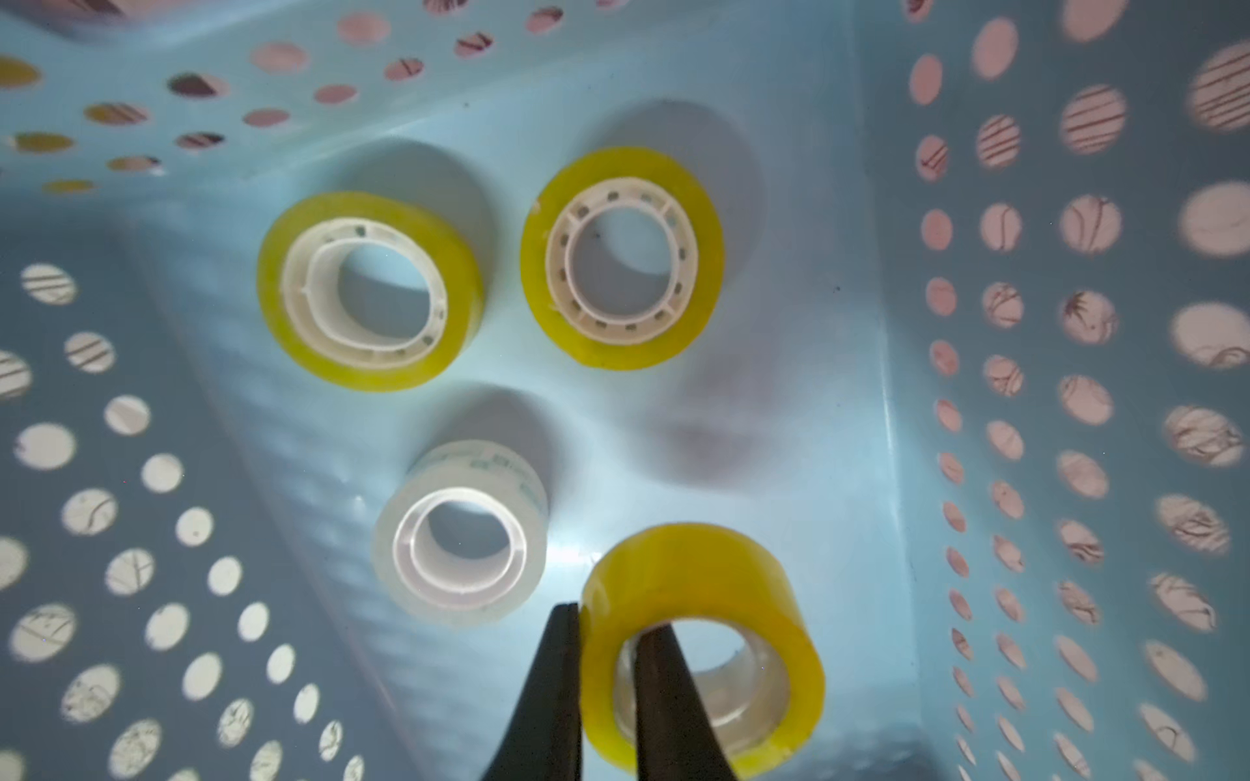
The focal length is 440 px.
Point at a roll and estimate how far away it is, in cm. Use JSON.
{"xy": [332, 223], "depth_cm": 10.0}
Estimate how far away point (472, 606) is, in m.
0.127
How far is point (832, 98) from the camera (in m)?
0.112
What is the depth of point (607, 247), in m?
0.120
